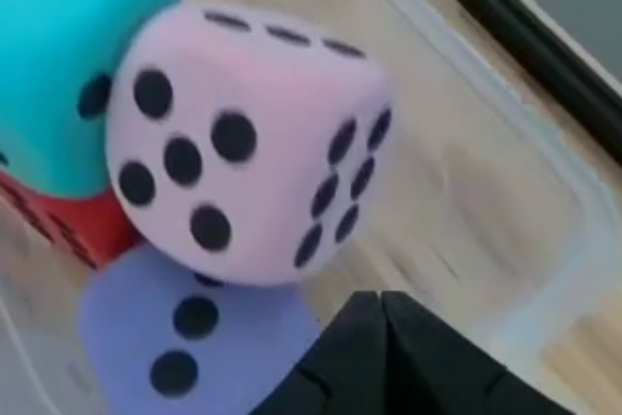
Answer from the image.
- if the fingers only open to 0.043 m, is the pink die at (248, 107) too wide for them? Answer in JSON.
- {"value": true}
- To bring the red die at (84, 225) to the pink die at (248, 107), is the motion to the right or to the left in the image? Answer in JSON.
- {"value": "right"}
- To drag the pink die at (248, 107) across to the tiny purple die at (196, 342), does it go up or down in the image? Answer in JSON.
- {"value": "down"}
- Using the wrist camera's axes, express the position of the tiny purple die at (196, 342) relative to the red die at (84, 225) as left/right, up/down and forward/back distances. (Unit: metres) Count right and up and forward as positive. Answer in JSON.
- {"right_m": 0.054, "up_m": -0.041, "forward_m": -0.034}
